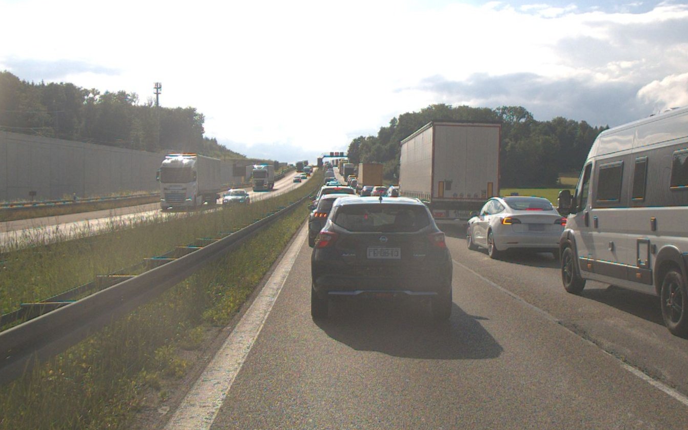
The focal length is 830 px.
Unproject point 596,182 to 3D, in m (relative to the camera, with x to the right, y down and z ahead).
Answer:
(3.71, -0.45, 12.11)

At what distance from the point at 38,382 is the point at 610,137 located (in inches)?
359

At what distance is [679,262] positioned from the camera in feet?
31.4

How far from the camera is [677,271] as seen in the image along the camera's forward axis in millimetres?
9200

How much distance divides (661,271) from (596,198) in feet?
8.59

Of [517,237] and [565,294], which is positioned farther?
[517,237]

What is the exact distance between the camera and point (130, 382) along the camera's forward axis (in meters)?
6.24

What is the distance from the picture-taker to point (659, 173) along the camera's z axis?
9914mm

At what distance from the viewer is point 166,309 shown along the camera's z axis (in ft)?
29.5

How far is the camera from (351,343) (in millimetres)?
8587

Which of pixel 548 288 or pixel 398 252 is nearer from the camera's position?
pixel 398 252

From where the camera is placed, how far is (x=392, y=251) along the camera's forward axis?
386 inches

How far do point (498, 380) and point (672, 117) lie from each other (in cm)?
445

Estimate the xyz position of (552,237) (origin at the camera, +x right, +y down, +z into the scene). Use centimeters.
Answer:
(477, 49, 1890)

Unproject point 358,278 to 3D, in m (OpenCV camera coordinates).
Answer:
(0.17, 0.71, 9.72)

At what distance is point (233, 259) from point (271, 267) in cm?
395

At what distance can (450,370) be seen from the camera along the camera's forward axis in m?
7.32

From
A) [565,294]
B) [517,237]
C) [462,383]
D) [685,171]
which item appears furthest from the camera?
[517,237]

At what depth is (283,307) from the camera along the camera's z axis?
1111 centimetres

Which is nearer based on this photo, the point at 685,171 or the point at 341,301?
the point at 685,171

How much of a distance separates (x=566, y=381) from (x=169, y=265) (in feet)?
16.9

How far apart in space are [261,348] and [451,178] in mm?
23062

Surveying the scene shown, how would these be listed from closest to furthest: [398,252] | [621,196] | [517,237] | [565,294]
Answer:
[398,252] → [621,196] → [565,294] → [517,237]
